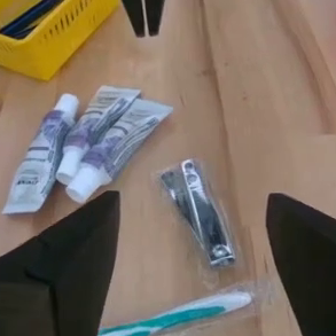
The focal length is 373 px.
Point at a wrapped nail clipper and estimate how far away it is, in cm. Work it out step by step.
Pixel: (198, 214)
Endpoints: (187, 221), (217, 208)
Size in the image = sqrt((217 - 187)^2 + (221 - 208)^2) = 33 px
True size: about 2.1 cm
Depth = focal length * true size / size in the image = 373 * 2.1 / 33 = 23.7 cm
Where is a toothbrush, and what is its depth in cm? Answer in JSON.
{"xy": [169, 319], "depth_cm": 19.8}
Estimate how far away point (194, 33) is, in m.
0.349
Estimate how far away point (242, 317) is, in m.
0.205
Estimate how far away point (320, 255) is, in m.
0.078
